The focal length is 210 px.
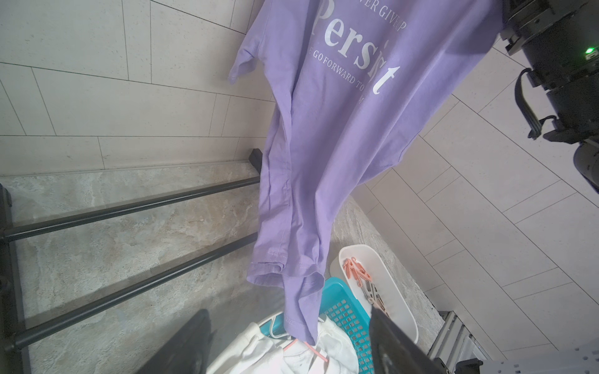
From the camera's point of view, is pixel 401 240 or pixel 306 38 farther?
pixel 401 240

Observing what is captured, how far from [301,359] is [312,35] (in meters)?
0.462

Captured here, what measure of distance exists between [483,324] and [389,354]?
894 millimetres

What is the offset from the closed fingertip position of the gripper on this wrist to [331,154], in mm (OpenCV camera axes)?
(62, -110, 225)

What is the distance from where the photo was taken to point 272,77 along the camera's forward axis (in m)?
0.300

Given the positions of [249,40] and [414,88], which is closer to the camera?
[414,88]

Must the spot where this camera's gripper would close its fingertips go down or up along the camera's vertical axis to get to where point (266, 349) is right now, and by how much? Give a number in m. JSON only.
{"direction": "down", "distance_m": 0.151}

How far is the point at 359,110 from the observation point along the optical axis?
289 mm

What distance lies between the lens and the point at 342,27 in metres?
0.282

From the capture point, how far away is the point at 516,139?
553mm

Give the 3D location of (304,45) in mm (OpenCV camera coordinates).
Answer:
(20, -209, 310)

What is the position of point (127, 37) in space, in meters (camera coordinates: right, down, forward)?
(-0.286, -0.260, 0.366)

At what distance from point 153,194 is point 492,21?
2.017 feet

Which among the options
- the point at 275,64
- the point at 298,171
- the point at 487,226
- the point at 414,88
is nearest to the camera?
the point at 414,88

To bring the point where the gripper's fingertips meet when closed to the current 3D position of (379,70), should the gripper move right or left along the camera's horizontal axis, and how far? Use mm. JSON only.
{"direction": "right", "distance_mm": 114}

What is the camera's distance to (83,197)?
41.3 centimetres

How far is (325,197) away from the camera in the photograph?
33.1cm

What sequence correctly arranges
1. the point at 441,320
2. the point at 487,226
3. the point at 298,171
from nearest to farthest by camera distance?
the point at 298,171, the point at 487,226, the point at 441,320

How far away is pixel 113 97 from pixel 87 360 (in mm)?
429

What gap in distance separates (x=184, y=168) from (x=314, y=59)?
1.393 ft

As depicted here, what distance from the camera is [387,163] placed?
1.087 ft

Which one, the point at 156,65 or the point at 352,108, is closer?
the point at 352,108

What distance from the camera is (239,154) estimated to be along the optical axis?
697 millimetres

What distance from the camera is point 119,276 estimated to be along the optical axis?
0.365m

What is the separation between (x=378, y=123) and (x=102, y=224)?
515 millimetres

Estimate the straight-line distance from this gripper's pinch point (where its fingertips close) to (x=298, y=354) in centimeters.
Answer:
30.5

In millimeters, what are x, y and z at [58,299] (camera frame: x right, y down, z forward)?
(-353, 146, 316)
